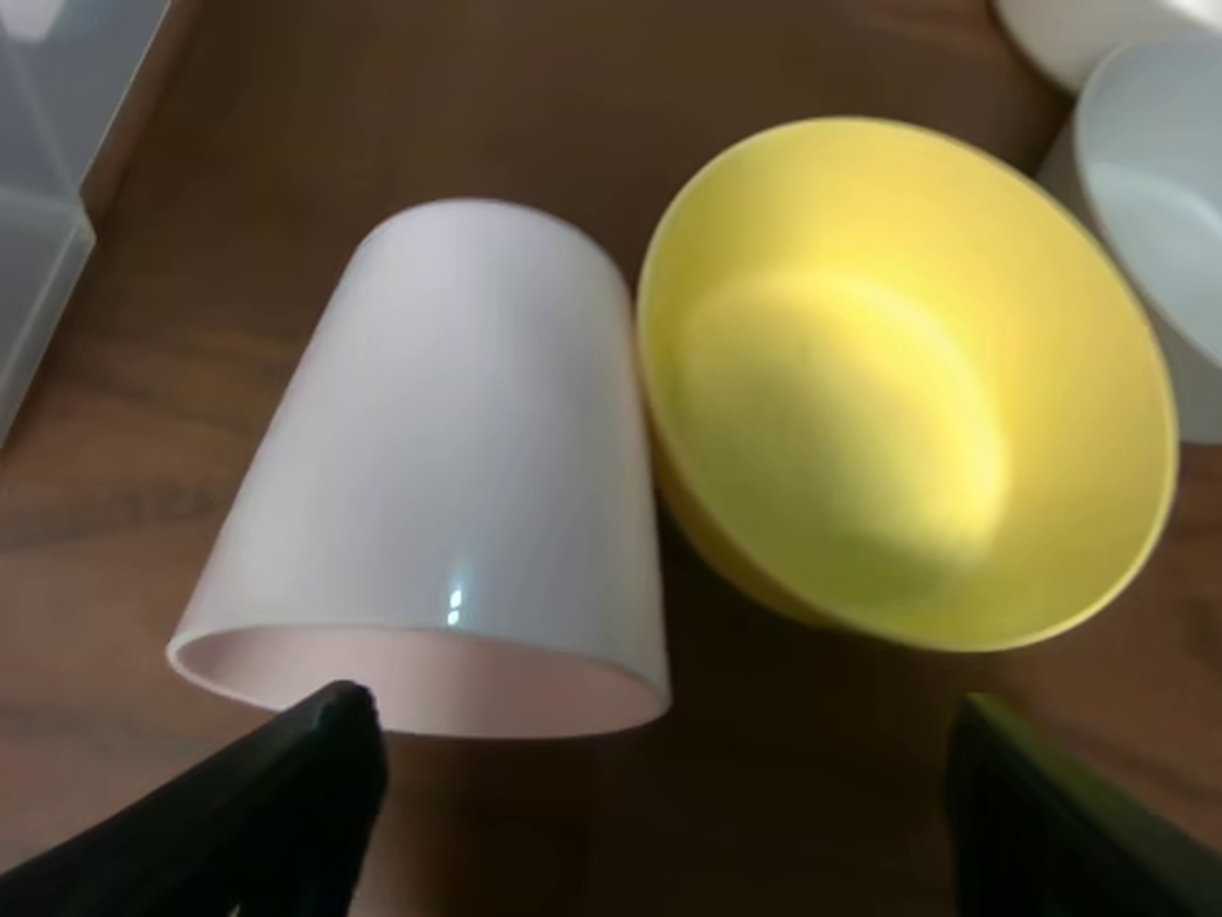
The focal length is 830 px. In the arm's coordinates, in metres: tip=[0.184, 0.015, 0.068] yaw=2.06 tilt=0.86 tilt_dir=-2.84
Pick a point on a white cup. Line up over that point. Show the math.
White cup: at (431, 571)
Going straight down, the gripper lands at: (569, 783)
Error right in the picture ≈ -0.027 m
Error up in the picture ≈ 0.024 m
Picture right, in the arm's axes = (cos(yaw), sin(yaw)) = (cos(2.06), sin(2.06)) = (-0.470, 0.883)
Picture up, in the arm's axes = (-sin(yaw), cos(yaw)) = (-0.883, -0.470)
Move = error right × picture right + error up × picture up = -0.027 × (-0.470, 0.883) + 0.024 × (-0.883, -0.470) = (-0.009, -0.035) m
Target = tip + move = (0.184, 0.015) + (-0.009, -0.035) = (0.175, -0.020) m
Distance to move = √((-0.009)² + (-0.035)²) = 0.036 m
Lined up before the move (within 0.02 m)? 0.036 ≥ 0.02, so no
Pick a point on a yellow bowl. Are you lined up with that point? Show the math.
Yellow bowl: at (910, 408)
Going straight down, the gripper lands at: (569, 783)
Error right in the picture ≈ 0.084 m
Error up in the picture ≈ 0.092 m
Picture right, in the arm's axes = (cos(yaw), sin(yaw)) = (cos(2.06), sin(2.06)) = (-0.470, 0.883)
Picture up, in the arm's axes = (-sin(yaw), cos(yaw)) = (-0.883, -0.470)
Move = error right × picture right + error up × picture up = 0.084 × (-0.470, 0.883) + 0.092 × (-0.883, -0.470) = (-0.121, 0.031) m
Target = tip + move = (0.184, 0.015) + (-0.121, 0.031) = (0.063, 0.046) m
Distance to move = √((-0.121)² + 0.031²) = 0.125 m
Lined up (within 0.02 m)? 0.125 ≥ 0.02, so no
